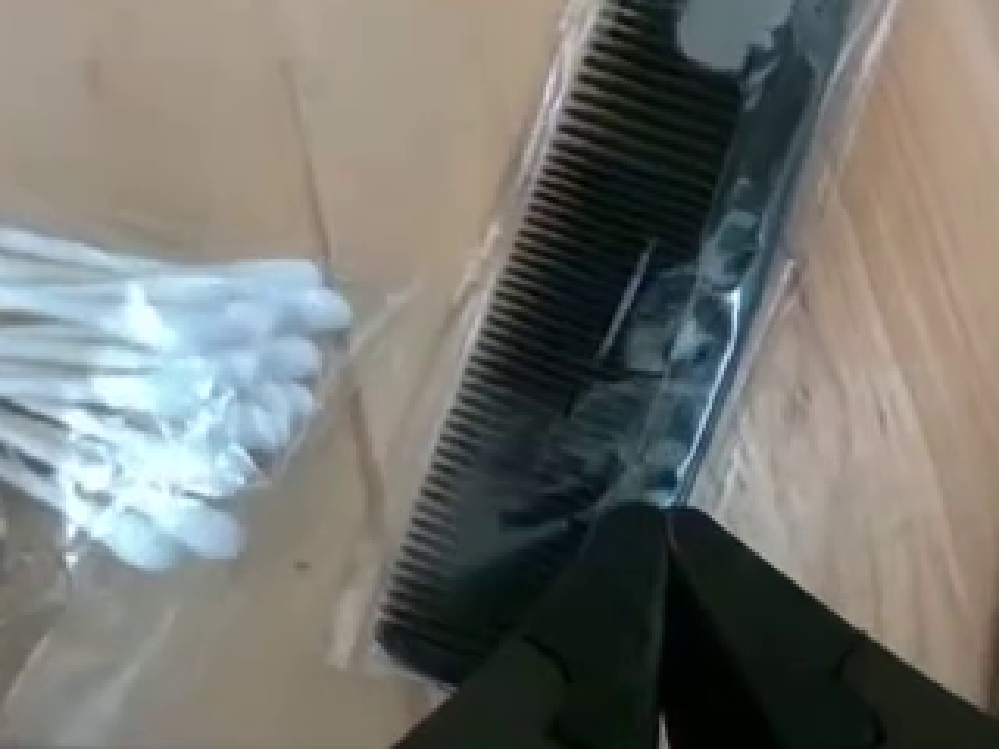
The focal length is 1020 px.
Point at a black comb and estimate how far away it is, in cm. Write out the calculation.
Position in the image: (669, 154)
Endpoints: (525, 200), (772, 279)
Apparent size = sqrt((772 - 525)^2 + (279 - 200)^2) = 259 px
Actual size: about 3.3 cm
Distance from the camera = focal length * actual size / apparent size = 1020 * 3.3 / 259 = 13.0 cm
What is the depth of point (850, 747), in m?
0.06
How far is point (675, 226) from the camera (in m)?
0.13
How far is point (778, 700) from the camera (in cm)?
6.6
